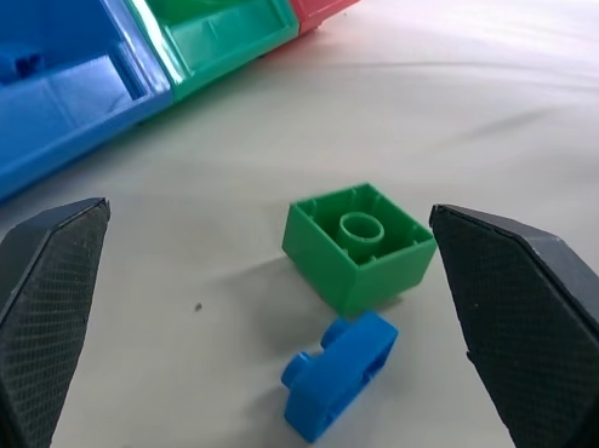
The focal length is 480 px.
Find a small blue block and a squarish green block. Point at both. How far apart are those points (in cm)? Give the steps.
Small blue block: at (341, 375), depth ≈ 11.2 cm
Squarish green block: at (358, 246), depth ≈ 14.7 cm
Gap across the image ≈ 2.9 cm
Depth gap = 14.7 - 11.2 = 3.5 cm
Straight-line distance = √(gap across the image² + depth gap²) = √(2.9² + 3.5²) = 4.5 cm
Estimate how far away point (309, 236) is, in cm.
15.1
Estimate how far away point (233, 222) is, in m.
0.181
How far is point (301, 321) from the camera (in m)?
0.146
